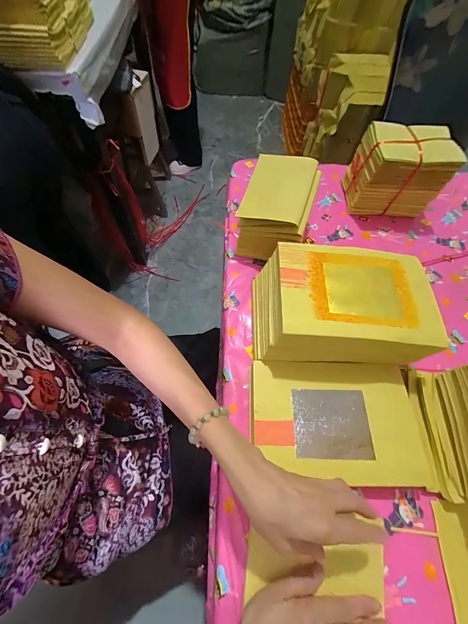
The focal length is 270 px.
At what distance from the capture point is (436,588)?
322 mm

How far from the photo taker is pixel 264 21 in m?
1.812

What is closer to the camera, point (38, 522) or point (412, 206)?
point (38, 522)

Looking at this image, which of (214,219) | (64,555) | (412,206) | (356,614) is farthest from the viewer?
(214,219)

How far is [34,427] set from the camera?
225mm

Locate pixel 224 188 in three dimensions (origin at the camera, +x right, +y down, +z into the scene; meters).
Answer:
(-0.062, -0.818, 1.765)

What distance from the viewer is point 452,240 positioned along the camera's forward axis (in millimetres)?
588

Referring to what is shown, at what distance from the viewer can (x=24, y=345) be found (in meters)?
0.231

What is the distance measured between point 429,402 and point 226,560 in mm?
350

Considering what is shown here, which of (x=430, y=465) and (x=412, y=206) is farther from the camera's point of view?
(x=412, y=206)

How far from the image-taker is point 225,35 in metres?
1.940

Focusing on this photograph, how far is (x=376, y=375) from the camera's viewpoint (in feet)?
1.327

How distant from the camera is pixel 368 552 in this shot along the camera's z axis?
1.064 ft

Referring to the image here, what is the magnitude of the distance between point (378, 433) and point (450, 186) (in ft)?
2.096

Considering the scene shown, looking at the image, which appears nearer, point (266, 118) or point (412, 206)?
point (412, 206)

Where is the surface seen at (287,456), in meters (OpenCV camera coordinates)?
(0.070, 0.189, 0.350)

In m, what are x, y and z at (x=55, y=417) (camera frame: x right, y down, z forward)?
(-0.166, 0.098, 0.247)

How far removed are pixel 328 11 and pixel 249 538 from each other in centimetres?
191.8

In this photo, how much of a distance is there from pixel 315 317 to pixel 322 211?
372 millimetres

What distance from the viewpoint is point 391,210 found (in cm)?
59.6

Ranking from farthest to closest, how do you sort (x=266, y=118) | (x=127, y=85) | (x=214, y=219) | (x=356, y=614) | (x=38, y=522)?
(x=266, y=118) > (x=214, y=219) > (x=127, y=85) > (x=356, y=614) > (x=38, y=522)

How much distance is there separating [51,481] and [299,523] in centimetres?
22.7

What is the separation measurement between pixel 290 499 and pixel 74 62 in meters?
1.105
